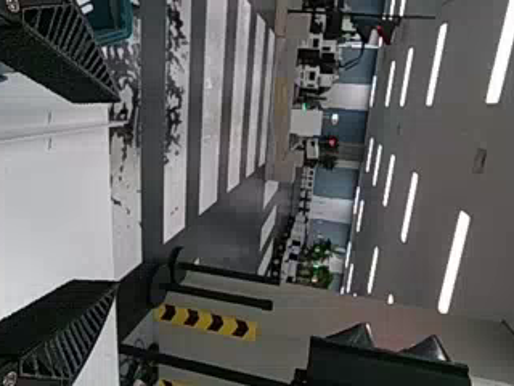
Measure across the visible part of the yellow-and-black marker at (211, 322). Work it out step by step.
Actual size ≈ 77.2 cm
Opposite edges: (157, 310), (255, 332)
Size in the image = √((255 − 157)² + (332 − 310)²) = 100 px
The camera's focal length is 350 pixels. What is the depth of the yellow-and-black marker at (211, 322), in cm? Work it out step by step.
Distance = focal length × actual size ÷ size in the image = 350 × 77.2 ÷ 100 = 270.2 cm
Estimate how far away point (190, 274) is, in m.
3.30
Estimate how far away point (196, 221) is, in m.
3.35
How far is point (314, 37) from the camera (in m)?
8.39
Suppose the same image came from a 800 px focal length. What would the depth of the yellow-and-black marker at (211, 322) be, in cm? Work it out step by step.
Distance = focal length × actual size ÷ size in the image = 800 × 77.2 ÷ 100 = 617.6 cm
